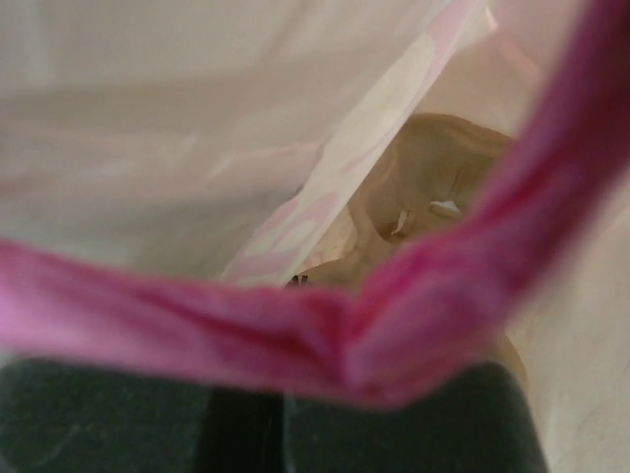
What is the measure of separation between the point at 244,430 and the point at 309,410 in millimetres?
22

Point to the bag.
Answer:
[177, 177]

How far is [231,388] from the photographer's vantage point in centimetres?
4.4

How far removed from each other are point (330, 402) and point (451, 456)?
0.010 metres

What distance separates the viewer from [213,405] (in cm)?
3.8

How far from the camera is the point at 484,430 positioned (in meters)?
0.030

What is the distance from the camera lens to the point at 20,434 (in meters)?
0.030

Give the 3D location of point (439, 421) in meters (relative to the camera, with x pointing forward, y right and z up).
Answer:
(0.030, 0.010, -0.015)

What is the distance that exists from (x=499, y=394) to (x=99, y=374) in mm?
34

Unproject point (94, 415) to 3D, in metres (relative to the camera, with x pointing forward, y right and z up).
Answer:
(0.031, -0.018, -0.014)

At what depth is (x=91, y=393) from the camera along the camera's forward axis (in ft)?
0.105

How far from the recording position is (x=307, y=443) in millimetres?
30

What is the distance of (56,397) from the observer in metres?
0.032

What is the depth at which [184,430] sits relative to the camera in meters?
0.031

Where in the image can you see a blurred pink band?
[374, 335]
